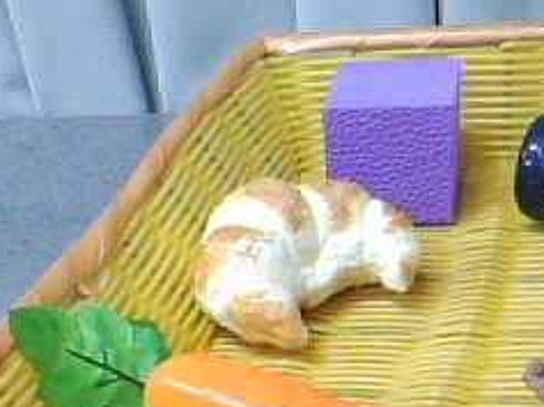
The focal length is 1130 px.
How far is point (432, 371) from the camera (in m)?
0.441
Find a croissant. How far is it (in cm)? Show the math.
Location: (288, 247)
Edges: (201, 261), (416, 267)
Apparent span = √((416 − 201)² + (267 − 261)²) = 215 px
True span ≈ 9.1 cm
Depth = focal length × true span / apparent span = 1130 × 9.1 / 215 = 47.8 cm
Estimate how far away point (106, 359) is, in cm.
40.6
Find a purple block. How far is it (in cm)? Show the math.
Location: (389, 116)
Edges: (323, 137), (459, 141)
Apparent span = √((459 − 323)² + (141 − 137)²) = 136 px
True span ≈ 6.1 cm
Depth = focal length × true span / apparent span = 1130 × 6.1 / 136 = 50.7 cm
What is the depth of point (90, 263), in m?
0.453
